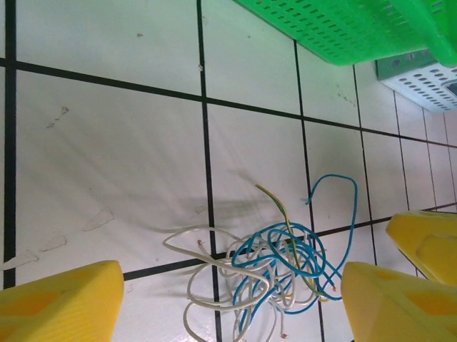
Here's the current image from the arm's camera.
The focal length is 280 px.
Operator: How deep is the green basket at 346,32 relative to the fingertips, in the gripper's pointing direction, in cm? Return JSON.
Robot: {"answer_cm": 17}
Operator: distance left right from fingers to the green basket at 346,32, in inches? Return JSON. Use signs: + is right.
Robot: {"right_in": 3}
